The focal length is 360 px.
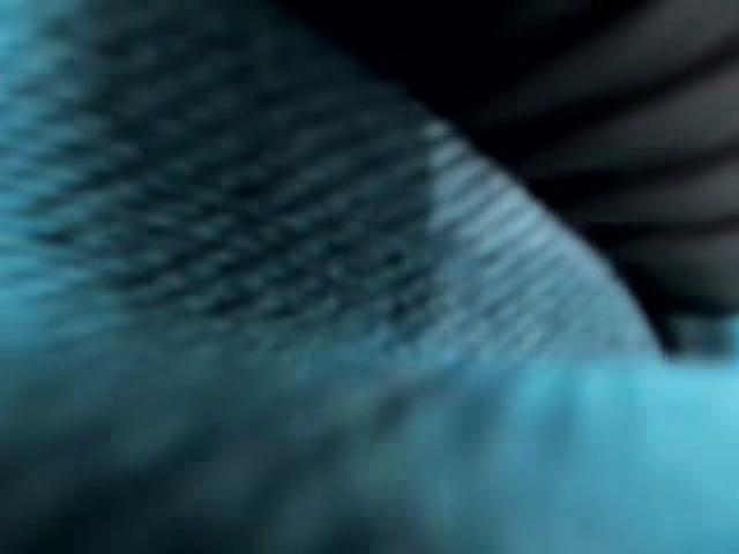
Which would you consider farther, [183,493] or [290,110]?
[290,110]

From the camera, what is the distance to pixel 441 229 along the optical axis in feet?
0.207

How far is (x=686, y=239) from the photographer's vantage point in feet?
0.207

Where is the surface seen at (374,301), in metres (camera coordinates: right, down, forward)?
(-0.001, 0.001, 0.084)

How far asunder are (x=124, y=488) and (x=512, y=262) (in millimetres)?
88

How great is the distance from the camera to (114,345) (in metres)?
0.099

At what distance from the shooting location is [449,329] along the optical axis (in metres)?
0.063

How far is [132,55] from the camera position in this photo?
9.6 centimetres

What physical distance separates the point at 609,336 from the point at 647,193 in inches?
1.02

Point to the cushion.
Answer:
(231, 289)

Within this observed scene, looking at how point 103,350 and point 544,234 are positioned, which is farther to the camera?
point 103,350

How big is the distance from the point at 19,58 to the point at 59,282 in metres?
0.056

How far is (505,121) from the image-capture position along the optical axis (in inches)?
2.02

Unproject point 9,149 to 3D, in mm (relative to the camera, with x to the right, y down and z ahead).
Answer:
(-93, -38, 90)

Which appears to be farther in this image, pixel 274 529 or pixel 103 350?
pixel 103 350

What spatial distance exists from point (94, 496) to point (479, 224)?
0.090m

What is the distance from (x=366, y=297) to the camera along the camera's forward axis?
8.5cm

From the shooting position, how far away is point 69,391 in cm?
8.6
